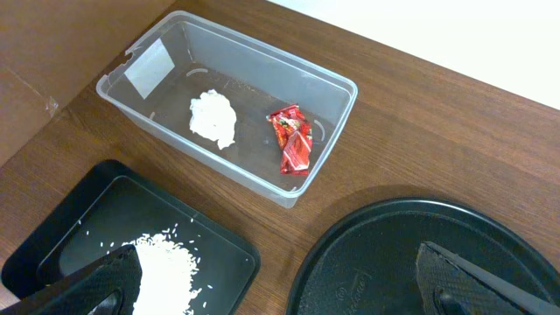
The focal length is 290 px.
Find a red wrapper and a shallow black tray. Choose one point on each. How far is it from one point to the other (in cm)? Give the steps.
Red wrapper: pixel (290, 123), depth ≈ 42.8 cm
Shallow black tray: pixel (115, 206), depth ≈ 40.1 cm
Gap across the image ≈ 27.7 cm
Depth gap = 42.8 - 40.1 = 2.7 cm
Straight-line distance = √(gap across the image² + depth gap²) = √(27.7² + 2.7²) = 27.8 cm
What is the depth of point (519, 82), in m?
0.479
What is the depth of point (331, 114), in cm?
44.6
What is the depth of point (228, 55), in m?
0.462
